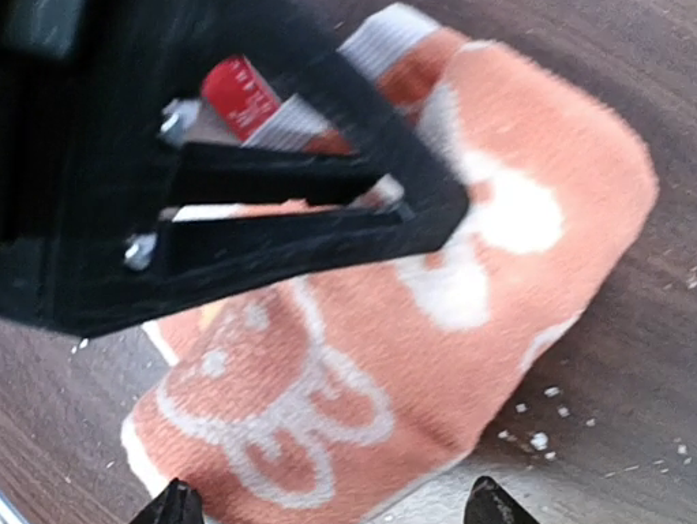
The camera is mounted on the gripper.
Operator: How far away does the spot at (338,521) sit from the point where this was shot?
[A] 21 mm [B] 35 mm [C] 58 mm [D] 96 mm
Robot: D
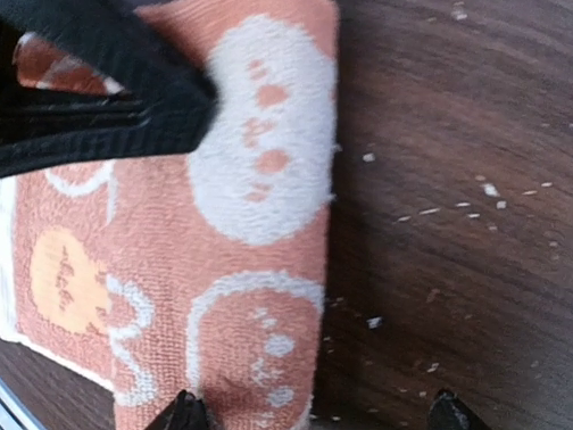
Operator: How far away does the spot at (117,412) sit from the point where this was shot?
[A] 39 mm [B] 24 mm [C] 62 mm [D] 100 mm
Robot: D
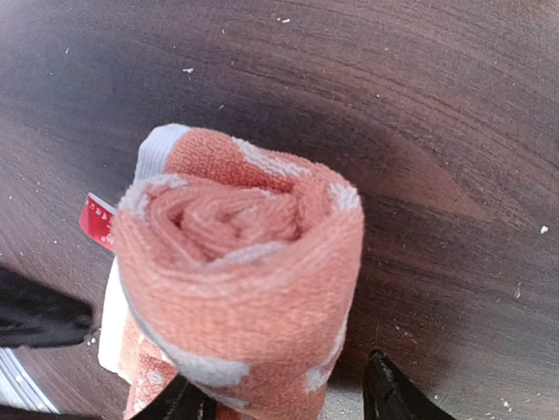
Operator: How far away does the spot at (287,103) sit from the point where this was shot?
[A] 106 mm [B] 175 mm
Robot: A
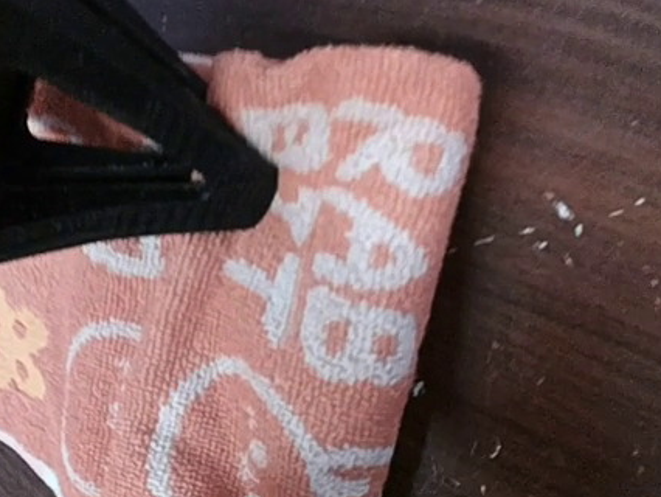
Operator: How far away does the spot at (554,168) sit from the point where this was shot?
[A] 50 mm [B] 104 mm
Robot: B
